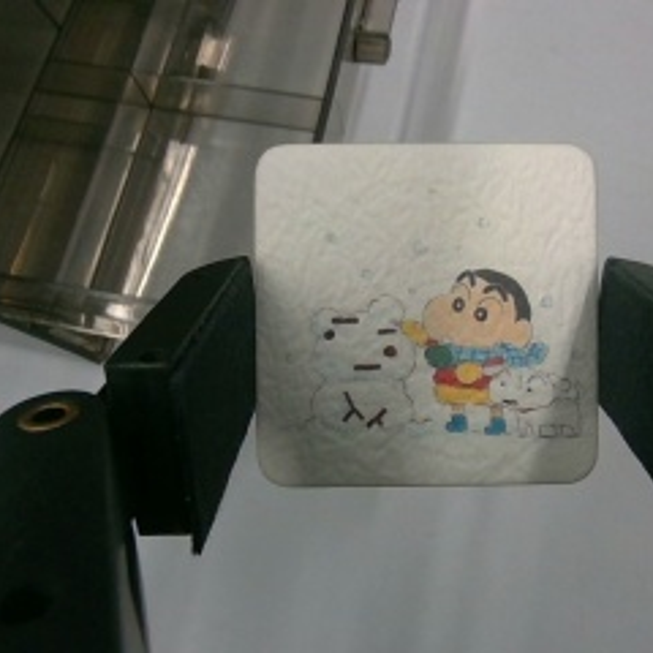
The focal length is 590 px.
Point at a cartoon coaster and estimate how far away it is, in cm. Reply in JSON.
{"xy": [423, 240], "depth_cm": 9.5}
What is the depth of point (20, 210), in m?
0.163
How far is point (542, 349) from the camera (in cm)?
9.5
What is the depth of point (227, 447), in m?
0.082
